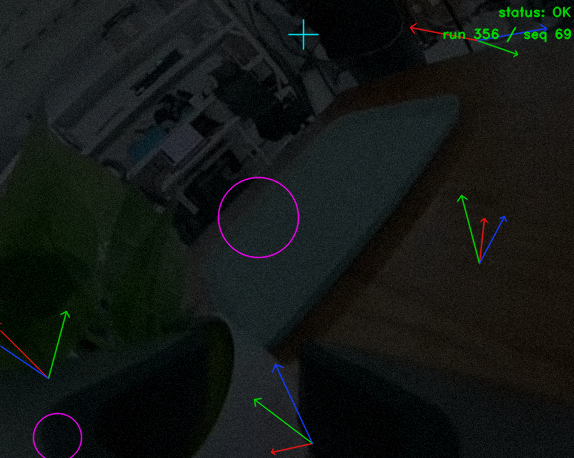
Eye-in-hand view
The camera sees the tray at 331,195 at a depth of 33.2 cm.
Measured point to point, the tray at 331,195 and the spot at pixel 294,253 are 8.4 cm apart.
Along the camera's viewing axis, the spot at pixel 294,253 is 30.4 cm out.
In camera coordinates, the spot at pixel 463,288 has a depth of 15.9 cm.
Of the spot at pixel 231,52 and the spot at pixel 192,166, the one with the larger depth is the spot at pixel 231,52.
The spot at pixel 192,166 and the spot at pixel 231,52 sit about 158.0 cm from each other.
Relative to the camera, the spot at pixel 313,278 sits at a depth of 25.8 cm.
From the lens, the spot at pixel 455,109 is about 25.8 cm away.
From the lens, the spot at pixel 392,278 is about 20.0 cm away.
